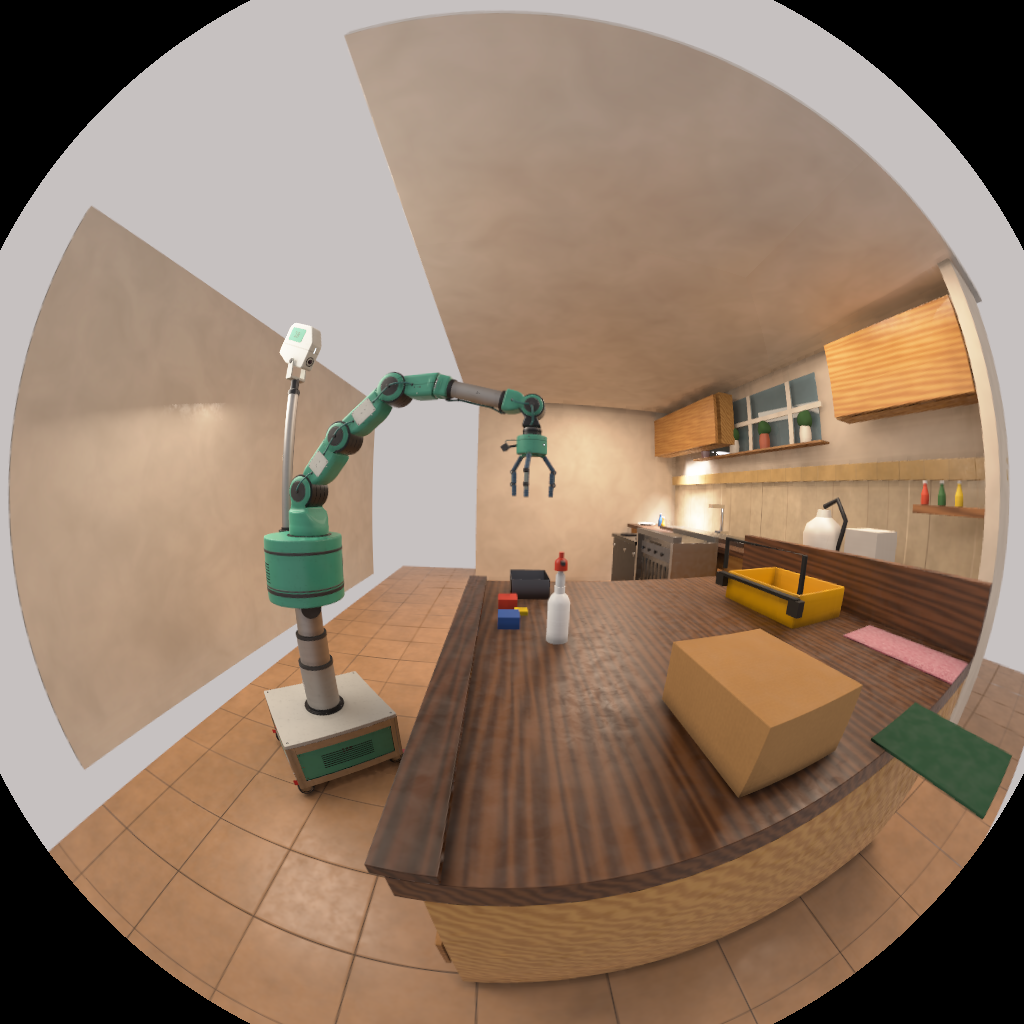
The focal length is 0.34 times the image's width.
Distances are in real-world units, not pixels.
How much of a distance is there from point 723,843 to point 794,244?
2.31 m

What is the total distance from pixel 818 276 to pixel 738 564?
2252 millimetres

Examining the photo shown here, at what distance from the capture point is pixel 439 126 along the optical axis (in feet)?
2.23

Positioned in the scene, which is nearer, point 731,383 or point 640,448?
point 731,383

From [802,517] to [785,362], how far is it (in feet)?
4.91

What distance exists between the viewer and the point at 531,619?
4.010 feet

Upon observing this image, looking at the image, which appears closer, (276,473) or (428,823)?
(428,823)

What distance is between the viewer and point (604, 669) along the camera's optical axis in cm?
83.1

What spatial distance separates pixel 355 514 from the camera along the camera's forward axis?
4.45 meters

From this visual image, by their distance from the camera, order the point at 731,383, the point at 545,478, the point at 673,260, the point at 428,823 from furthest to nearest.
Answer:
the point at 545,478
the point at 731,383
the point at 673,260
the point at 428,823

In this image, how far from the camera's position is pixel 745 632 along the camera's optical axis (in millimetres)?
653

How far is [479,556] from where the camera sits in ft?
16.70

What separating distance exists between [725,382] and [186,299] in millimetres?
4970

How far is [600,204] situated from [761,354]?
226.9cm

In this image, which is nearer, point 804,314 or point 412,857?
point 412,857

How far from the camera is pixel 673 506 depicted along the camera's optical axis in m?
5.14

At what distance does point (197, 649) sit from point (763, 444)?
16.640ft

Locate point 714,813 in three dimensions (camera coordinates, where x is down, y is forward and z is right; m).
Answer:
(0.446, 0.310, 0.300)

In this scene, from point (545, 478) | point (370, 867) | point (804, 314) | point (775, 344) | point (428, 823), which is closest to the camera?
point (370, 867)

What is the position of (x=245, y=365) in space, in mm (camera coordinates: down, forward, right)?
(-1129, 1949, -2055)

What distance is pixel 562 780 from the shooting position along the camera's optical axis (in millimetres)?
439

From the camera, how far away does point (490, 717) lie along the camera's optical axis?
0.62m

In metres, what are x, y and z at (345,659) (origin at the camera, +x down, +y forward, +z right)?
(1.152, 2.326, -1.301)
